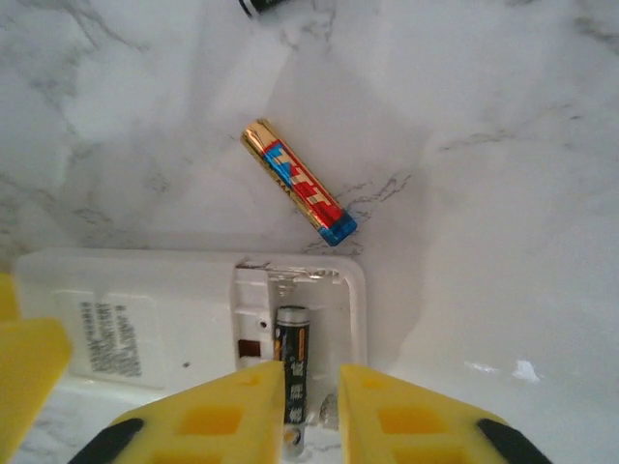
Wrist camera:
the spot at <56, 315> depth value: 13 centimetres.
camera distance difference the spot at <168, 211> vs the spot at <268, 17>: 2 centimetres.
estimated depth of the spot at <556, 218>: 10 centimetres.
